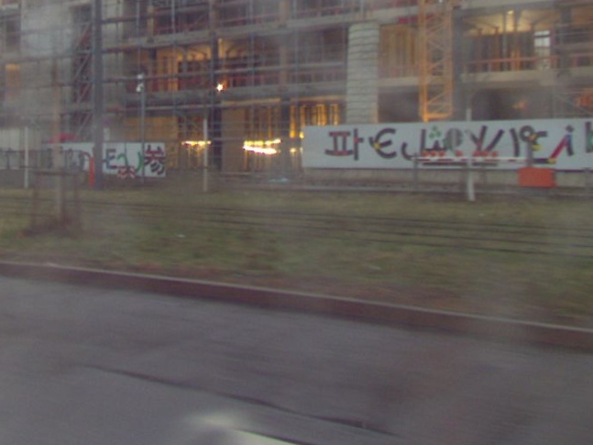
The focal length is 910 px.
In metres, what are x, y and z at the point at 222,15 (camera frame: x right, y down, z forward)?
(-5.42, -14.81, 66.39)

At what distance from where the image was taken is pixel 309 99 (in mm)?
53062

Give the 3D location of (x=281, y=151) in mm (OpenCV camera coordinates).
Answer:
(-919, -4085, 54711)

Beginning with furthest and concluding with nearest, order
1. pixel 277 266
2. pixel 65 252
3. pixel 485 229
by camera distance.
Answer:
pixel 485 229 → pixel 65 252 → pixel 277 266

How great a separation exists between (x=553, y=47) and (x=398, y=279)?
4369 centimetres

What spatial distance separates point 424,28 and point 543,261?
33.6 m

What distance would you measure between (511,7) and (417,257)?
118 ft

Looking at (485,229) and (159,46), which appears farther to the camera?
(159,46)

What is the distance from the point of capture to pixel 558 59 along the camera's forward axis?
45845 mm

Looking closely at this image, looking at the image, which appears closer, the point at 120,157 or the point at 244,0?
the point at 120,157

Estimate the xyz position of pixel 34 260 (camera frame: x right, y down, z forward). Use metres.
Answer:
(-3.06, 0.44, 10.48)

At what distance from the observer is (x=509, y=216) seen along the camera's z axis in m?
21.9

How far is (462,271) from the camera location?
11.7m

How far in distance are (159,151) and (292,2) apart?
11710 mm

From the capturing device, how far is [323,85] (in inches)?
2466

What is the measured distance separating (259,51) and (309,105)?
1114cm

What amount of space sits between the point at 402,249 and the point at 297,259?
2.28 metres

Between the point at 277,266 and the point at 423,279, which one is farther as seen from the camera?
the point at 277,266

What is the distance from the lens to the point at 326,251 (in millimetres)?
14018

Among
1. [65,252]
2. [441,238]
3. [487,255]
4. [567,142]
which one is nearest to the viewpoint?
[65,252]

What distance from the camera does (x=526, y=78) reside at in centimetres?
4661

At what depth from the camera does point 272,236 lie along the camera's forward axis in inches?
644

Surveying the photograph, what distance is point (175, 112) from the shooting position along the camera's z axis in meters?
57.0
